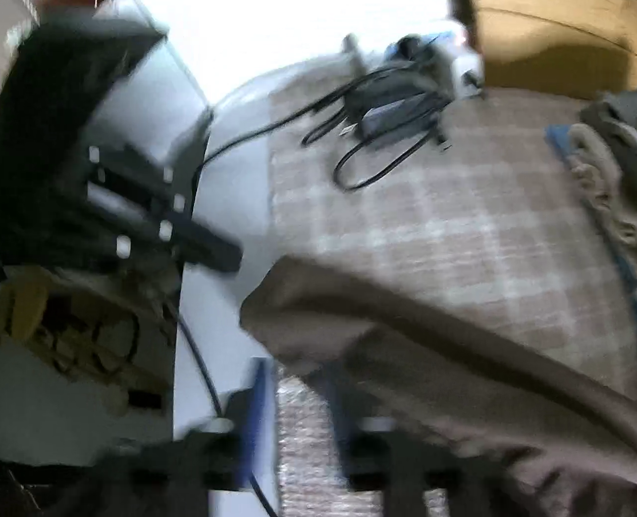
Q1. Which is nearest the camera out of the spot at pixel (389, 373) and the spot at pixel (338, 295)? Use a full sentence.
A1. Between the spot at pixel (389, 373) and the spot at pixel (338, 295), the one that comes first in depth is the spot at pixel (389, 373).

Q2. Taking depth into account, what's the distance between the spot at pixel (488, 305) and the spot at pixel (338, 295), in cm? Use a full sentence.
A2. A string stretched from the spot at pixel (488, 305) to the spot at pixel (338, 295) would measure 9 centimeters.

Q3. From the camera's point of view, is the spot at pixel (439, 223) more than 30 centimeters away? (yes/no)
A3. No

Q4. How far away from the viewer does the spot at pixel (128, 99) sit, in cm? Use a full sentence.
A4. The estimated depth of the spot at pixel (128, 99) from the camera is 29 centimeters.

